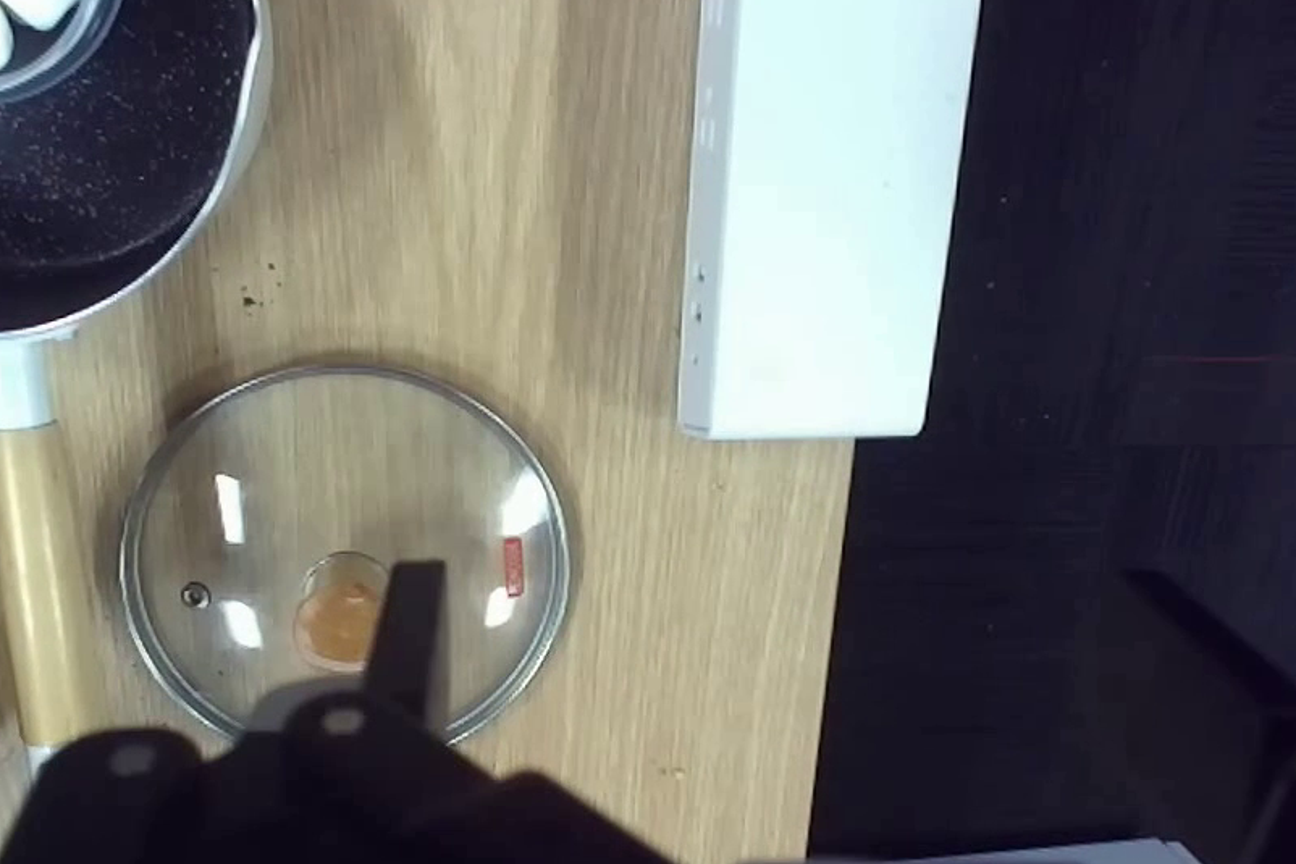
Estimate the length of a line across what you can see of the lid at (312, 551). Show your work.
Real span: about 17.0 cm
Edge pixels: (122, 547), (569, 557)
Apparent span = sqrt((569 - 122)^2 + (557 - 547)^2) = 447 px
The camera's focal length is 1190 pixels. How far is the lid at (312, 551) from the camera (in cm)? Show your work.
Depth = focal length * real span / apparent span = 1190 * 17.0 / 447 = 45.3 cm
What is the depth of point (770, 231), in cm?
38.0
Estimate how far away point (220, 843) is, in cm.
10.9
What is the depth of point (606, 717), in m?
0.502
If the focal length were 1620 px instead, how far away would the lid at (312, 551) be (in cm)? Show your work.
Depth = focal length * real span / apparent span = 1620 * 17.0 / 447 = 61.6 cm
